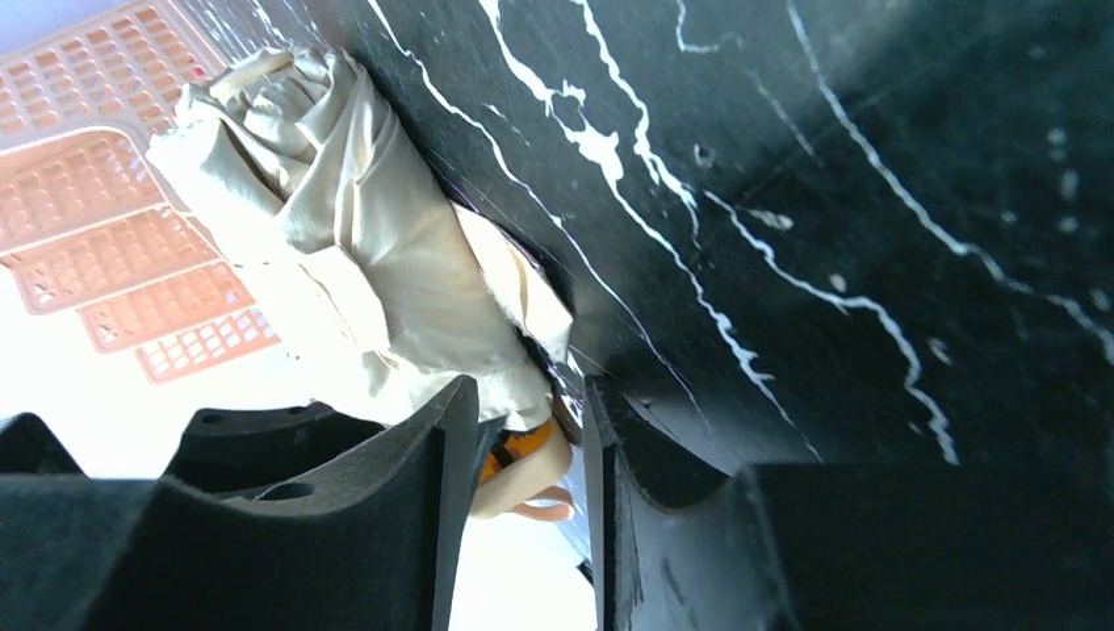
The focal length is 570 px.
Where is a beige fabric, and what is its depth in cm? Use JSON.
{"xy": [396, 295], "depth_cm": 15.3}
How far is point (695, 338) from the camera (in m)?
0.092
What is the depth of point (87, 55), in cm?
44.4
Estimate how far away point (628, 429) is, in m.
0.102
